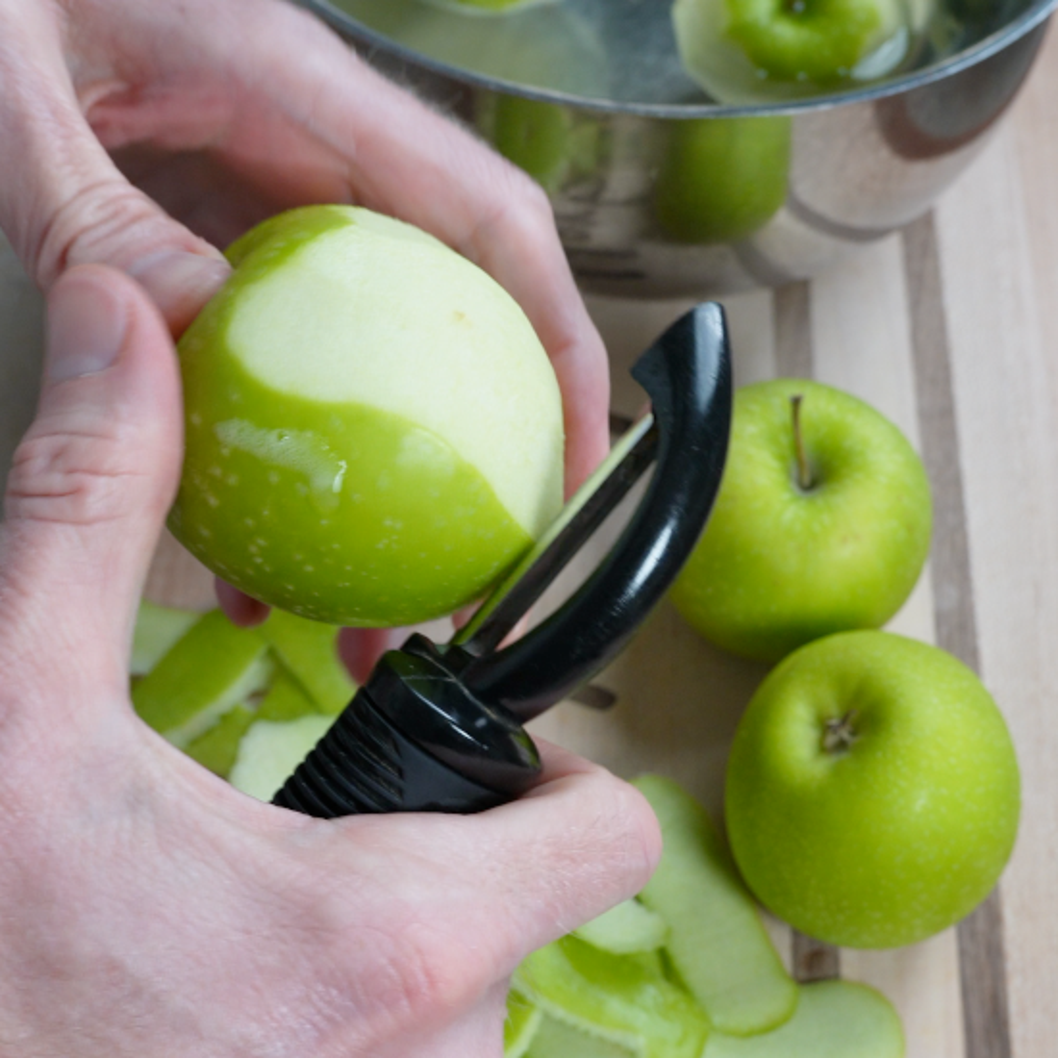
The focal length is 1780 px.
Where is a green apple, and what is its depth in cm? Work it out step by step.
Position in the image: (362, 422)
Endpoints: (312, 210), (412, 622)
Size in pixels = √((412 - 312)² + (622 - 210)²) = 424 px
Real size ≈ 7.7 cm
Depth = focal length × real size / size in pixels = 1780 × 7.7 / 424 = 32.3 cm
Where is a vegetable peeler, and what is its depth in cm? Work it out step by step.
Position in the image: (497, 685)
Endpoints: (335, 816), (728, 343)
Size in pixels = √((728 - 335)² + (816 - 343)²) = 615 px
Real size ≈ 11.0 cm
Depth = focal length × real size / size in pixels = 1780 × 11.0 / 615 = 31.8 cm
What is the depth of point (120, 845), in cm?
28.8
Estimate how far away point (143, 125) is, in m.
0.429
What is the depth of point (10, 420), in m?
0.436
